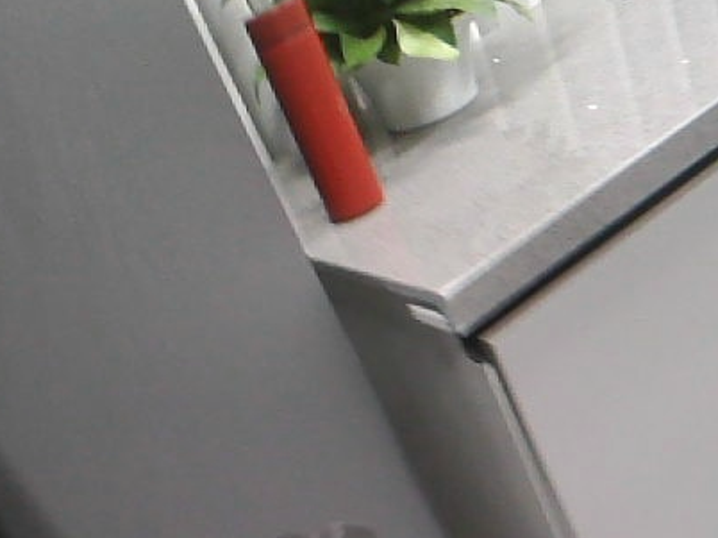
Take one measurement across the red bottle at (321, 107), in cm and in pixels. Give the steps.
Real span ~ 6.4 cm
Edges: (288, 123), (343, 98)
Apparent span = sqrt((343 - 288)**2 + (123 - 98)**2) = 60 px
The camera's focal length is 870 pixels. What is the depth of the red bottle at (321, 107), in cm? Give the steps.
Distance from the camera = focal length * real span / apparent span = 870 * 6.4 / 60 = 92.8 cm
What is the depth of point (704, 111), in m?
0.813
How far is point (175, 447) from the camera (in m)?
0.605
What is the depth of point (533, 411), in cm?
80.3
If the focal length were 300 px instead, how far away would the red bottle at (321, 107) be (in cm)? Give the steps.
Distance from the camera = focal length * real span / apparent span = 300 * 6.4 / 60 = 32.0 cm
